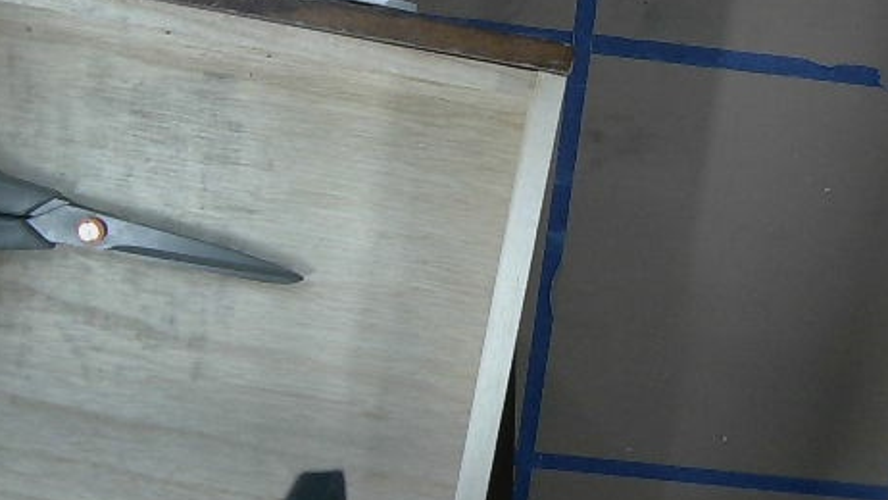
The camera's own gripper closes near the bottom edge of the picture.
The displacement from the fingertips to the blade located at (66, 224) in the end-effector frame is 194 mm left, 17 mm up and 178 mm forward.
